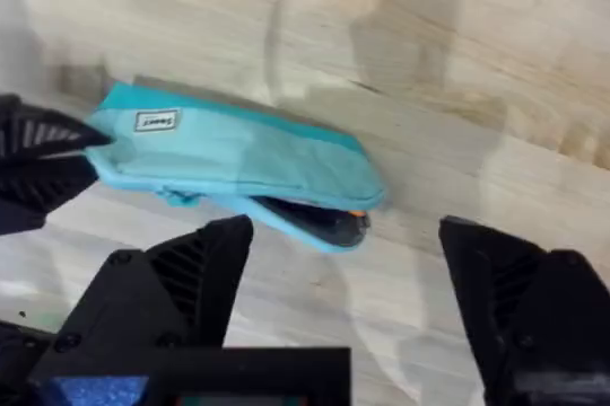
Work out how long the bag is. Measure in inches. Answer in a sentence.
Lengthwise, the bag comes in at around 9in.
